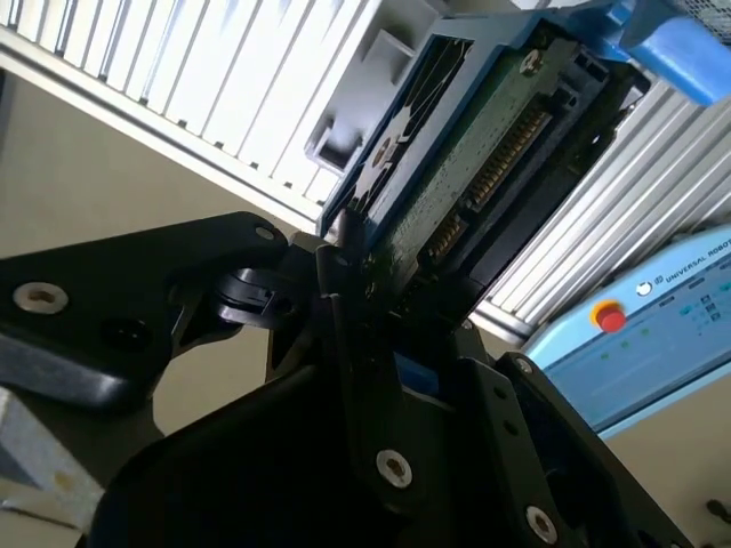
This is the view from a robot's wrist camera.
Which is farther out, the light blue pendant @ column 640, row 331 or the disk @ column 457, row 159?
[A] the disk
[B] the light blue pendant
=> [B]
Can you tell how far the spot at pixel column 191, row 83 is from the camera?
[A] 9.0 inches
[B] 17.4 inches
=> [B]
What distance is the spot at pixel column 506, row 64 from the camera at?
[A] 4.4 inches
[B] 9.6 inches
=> [A]
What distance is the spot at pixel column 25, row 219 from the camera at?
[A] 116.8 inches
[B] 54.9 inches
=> [B]
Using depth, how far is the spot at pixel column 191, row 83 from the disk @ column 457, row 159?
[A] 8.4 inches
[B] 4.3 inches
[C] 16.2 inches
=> [C]
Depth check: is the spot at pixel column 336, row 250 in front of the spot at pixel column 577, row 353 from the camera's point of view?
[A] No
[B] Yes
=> [B]
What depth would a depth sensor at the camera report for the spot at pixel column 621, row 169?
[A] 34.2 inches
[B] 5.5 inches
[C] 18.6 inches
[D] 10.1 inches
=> [C]
